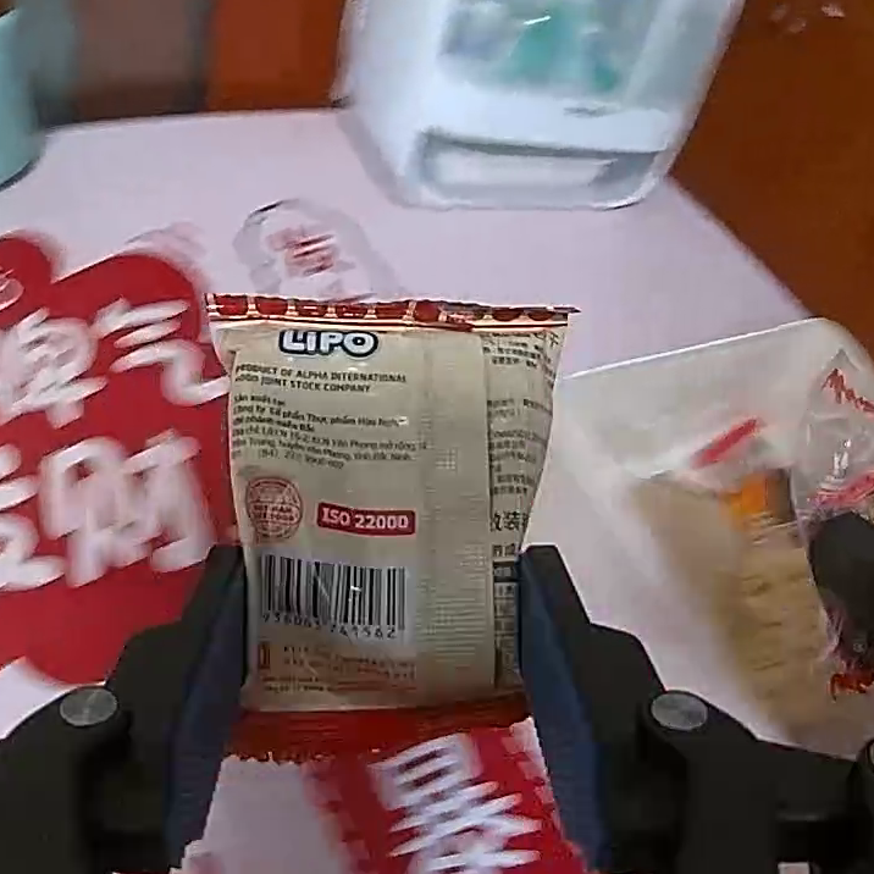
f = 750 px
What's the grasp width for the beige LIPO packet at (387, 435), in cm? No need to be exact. about 5 centimeters
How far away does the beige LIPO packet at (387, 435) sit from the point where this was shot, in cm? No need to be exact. about 12 centimeters
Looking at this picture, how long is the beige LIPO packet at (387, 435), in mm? about 68 millimeters
